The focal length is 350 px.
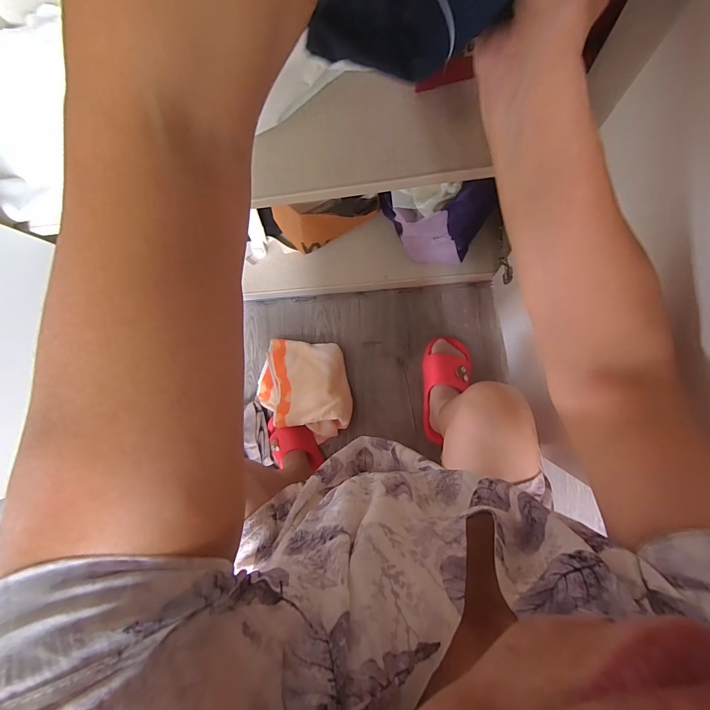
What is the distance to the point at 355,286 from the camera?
2.704 feet

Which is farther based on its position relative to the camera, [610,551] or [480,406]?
[480,406]

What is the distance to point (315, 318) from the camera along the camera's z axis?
35.88 inches

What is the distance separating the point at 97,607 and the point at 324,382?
27.86 inches

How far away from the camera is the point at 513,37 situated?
0.204 meters

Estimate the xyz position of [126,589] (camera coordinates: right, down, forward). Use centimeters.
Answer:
(-6.4, 6.5, 9.9)

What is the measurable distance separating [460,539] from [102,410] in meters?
0.207

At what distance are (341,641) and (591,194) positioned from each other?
0.266m

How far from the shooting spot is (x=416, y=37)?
19.6 centimetres

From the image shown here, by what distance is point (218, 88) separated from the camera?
12.2cm

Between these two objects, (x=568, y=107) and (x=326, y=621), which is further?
(x=568, y=107)

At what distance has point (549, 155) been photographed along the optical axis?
0.213 meters

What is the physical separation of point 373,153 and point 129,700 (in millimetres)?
457

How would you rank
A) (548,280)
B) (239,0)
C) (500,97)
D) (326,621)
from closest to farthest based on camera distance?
(239,0), (326,621), (500,97), (548,280)

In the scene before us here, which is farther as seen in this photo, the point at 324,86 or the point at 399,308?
the point at 399,308

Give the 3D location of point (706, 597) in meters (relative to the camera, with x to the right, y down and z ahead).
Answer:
(0.157, 0.108, 0.158)

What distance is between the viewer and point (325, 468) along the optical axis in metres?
0.582

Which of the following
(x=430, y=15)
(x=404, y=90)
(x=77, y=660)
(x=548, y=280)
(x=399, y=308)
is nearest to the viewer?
(x=77, y=660)

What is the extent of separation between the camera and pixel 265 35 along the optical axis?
126mm

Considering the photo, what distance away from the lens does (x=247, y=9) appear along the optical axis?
11.6cm

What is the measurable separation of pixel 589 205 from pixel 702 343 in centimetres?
12.1

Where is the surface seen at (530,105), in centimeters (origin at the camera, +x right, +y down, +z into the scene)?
(10.3, -14.7, 20.9)

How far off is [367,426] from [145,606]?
30.42 inches
